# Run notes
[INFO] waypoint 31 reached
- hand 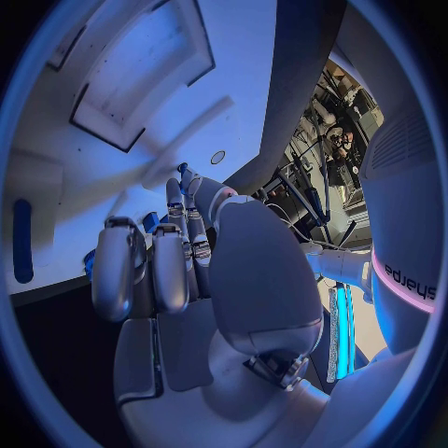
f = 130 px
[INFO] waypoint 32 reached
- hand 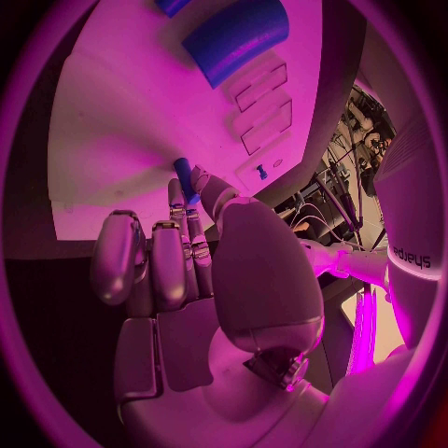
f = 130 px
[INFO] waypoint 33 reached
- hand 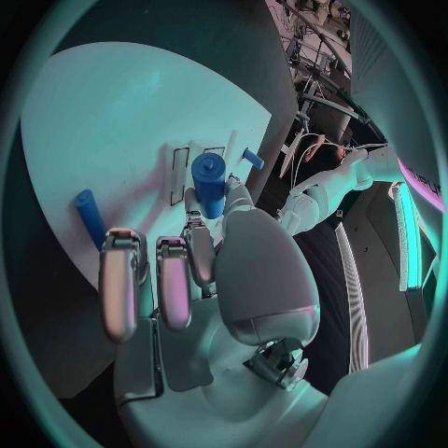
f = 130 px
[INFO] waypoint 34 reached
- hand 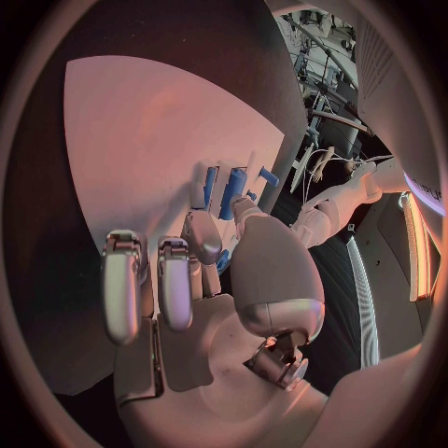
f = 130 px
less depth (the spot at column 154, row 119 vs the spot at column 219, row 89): The spot at column 154, row 119.
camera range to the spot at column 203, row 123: 10.6 centimeters.
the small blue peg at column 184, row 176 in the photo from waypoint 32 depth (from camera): 12.2 centimeters.
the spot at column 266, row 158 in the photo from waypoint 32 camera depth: 20.1 centimeters.
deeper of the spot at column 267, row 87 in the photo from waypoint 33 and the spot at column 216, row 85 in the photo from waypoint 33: The spot at column 267, row 87 in the photo from waypoint 33.
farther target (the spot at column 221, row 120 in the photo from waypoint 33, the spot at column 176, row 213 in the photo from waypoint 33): The spot at column 176, row 213 in the photo from waypoint 33.
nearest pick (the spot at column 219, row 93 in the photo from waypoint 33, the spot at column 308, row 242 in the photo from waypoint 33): The spot at column 219, row 93 in the photo from waypoint 33.
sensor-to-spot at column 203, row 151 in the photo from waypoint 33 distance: 12.5 centimeters.
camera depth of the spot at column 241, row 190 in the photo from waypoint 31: 42.0 centimeters.
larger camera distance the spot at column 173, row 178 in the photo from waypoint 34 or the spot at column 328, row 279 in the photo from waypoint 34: The spot at column 328, row 279 in the photo from waypoint 34.
